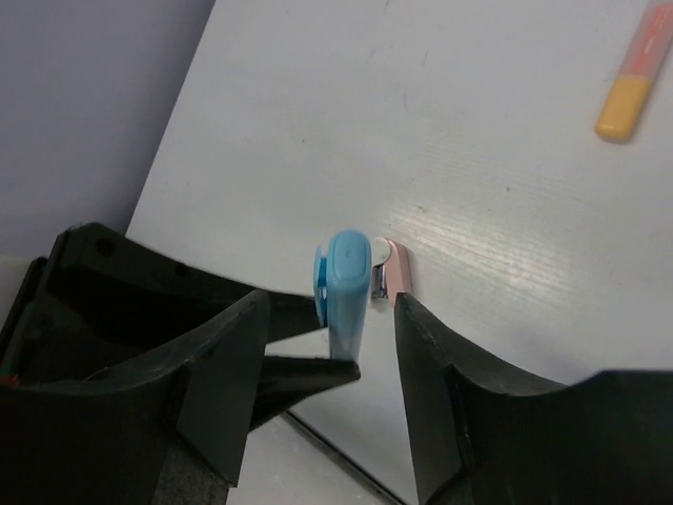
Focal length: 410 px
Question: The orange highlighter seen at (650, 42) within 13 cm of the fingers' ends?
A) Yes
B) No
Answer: B

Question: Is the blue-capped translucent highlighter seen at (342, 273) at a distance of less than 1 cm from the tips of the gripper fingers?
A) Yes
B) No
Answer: B

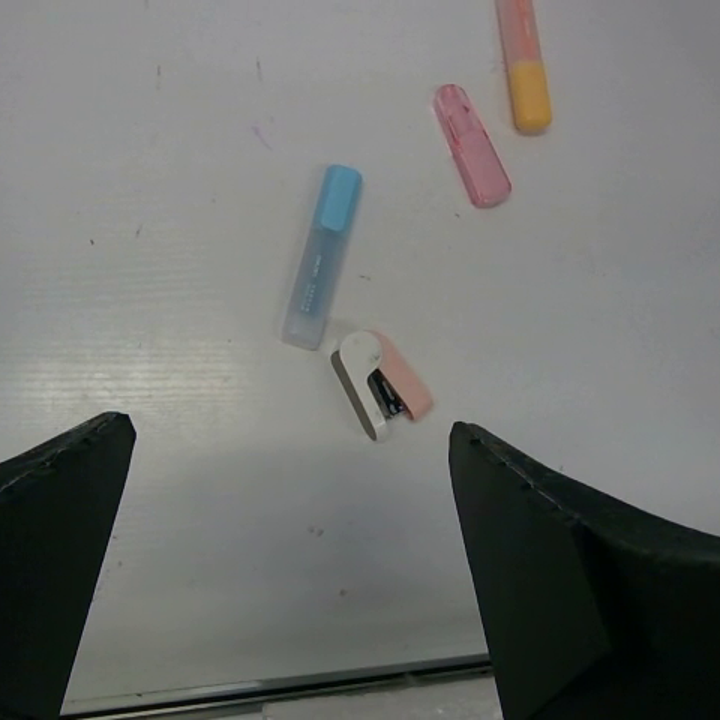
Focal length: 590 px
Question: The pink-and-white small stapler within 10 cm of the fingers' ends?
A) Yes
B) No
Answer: B

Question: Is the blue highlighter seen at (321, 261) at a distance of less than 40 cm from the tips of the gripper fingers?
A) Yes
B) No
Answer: A

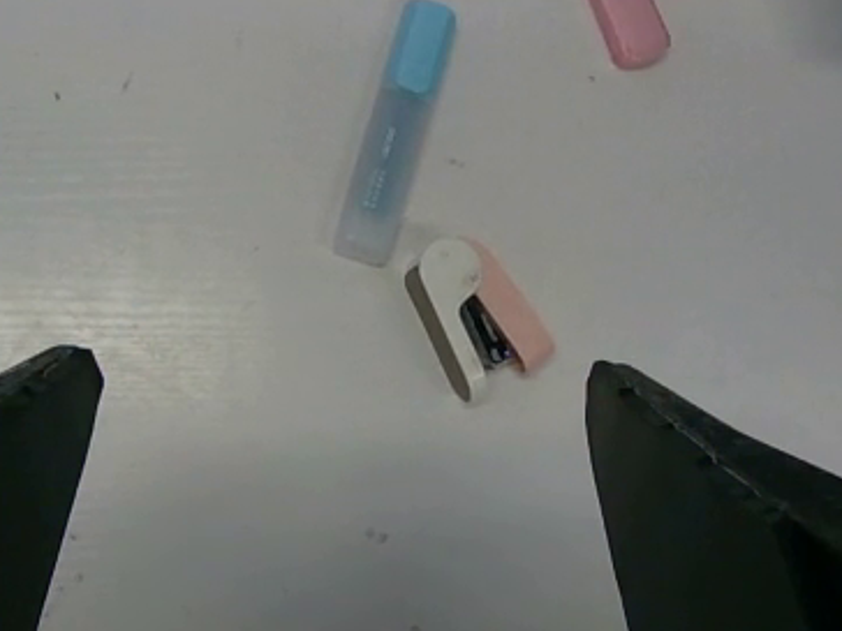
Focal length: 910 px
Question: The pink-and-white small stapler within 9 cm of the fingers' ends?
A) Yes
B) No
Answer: B

